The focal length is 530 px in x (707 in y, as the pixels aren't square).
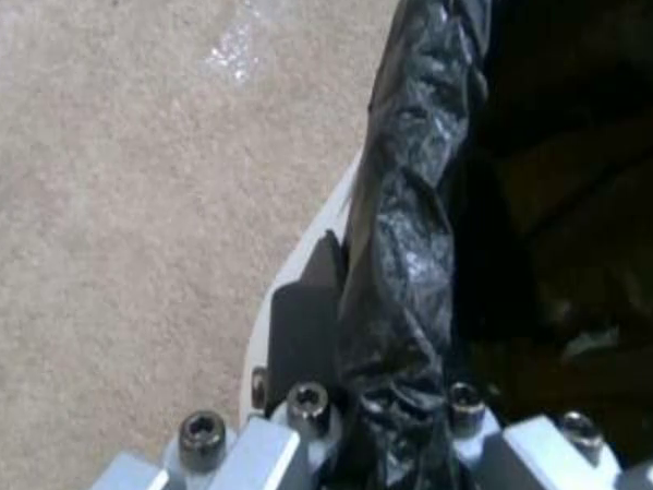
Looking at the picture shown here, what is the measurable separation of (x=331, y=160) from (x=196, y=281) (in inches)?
7.37

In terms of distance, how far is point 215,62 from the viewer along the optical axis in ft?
1.942

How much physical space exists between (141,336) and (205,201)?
4.85 inches

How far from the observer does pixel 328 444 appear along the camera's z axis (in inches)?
3.48

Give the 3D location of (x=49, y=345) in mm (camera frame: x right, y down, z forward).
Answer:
(-223, 60, 413)

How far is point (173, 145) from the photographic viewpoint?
0.530 m

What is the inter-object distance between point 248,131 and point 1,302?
0.871 feet

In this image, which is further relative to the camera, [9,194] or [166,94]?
[166,94]

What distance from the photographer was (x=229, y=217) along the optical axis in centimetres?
51.6

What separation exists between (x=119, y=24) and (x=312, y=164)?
239 millimetres

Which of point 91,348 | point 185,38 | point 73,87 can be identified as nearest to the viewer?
point 91,348

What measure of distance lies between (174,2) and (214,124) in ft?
0.457

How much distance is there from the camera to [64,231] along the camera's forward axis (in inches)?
17.99

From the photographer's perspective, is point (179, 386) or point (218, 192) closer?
point (179, 386)

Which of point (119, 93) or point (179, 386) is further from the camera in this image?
point (119, 93)

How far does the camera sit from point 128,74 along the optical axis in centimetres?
54.9

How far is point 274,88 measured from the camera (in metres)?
0.602

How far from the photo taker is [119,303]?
445mm

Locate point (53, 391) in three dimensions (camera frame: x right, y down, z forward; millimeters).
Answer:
(-213, 86, 401)

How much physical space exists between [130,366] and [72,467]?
0.073 metres

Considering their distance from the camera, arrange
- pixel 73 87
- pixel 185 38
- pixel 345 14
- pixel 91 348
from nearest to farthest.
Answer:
pixel 91 348
pixel 73 87
pixel 185 38
pixel 345 14

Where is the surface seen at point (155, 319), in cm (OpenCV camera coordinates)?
(-14.8, 4.8, 45.0)

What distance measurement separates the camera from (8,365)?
39.8 centimetres
